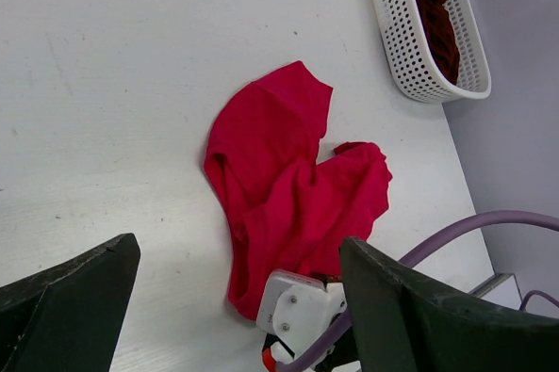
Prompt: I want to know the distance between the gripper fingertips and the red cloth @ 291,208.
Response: 272 mm

